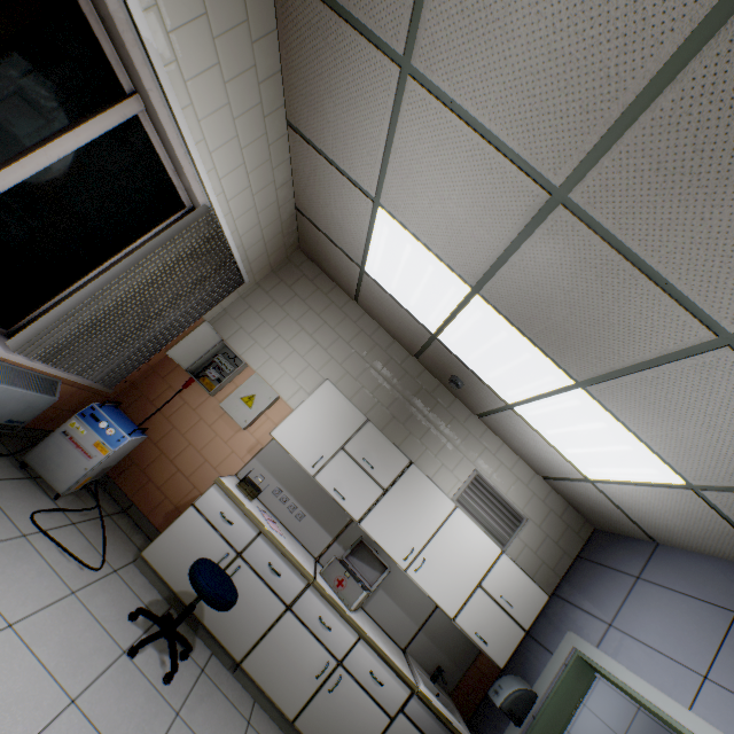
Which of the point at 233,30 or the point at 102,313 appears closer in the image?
the point at 233,30

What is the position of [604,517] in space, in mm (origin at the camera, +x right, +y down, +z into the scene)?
(2461, 1559, 3795)

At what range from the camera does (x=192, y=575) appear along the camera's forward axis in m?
2.55

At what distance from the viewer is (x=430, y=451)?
4.17m

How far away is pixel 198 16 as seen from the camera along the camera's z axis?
192 cm

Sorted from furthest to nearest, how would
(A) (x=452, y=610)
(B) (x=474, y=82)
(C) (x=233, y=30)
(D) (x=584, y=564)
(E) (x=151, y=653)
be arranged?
(D) (x=584, y=564)
(A) (x=452, y=610)
(E) (x=151, y=653)
(C) (x=233, y=30)
(B) (x=474, y=82)

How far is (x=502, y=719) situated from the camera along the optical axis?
3.26 metres

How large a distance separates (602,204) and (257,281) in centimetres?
369

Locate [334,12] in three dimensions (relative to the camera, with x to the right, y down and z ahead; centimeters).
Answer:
(-17, -185, 191)

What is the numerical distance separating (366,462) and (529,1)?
3.29 meters

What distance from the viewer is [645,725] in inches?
208

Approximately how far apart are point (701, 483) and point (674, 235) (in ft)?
6.08

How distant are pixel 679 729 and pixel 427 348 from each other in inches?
129

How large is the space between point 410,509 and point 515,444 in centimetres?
145

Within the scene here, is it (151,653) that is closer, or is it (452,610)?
(151,653)

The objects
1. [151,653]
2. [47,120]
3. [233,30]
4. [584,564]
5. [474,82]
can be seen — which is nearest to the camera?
[474,82]

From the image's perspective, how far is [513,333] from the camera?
8.94 ft

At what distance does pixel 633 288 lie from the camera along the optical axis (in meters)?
1.80

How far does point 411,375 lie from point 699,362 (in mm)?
2782

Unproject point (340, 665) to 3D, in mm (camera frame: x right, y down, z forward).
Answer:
(-224, 2479, 3045)

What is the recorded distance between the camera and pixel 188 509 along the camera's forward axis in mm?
3203

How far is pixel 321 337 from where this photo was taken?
14.3ft

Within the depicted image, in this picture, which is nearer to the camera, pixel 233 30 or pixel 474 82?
pixel 474 82
